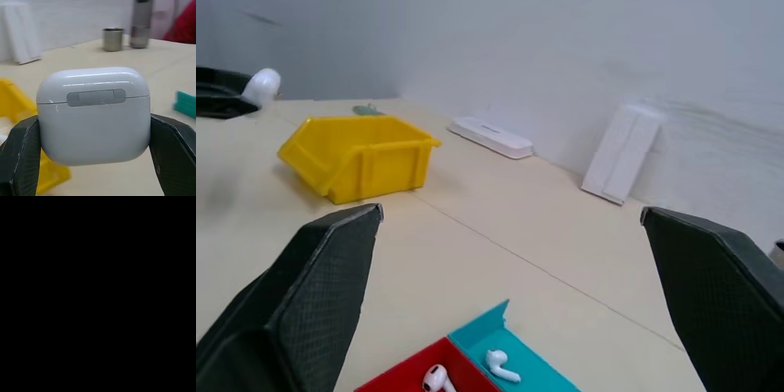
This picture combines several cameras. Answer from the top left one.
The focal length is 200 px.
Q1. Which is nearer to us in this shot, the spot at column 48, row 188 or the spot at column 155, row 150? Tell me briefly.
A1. The spot at column 155, row 150 is closer.

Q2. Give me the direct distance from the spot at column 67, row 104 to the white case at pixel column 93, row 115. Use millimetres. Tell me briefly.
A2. approx 12 millimetres

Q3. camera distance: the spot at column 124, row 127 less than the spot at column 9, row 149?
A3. nope

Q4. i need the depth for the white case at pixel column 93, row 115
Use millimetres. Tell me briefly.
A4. About 88 millimetres.

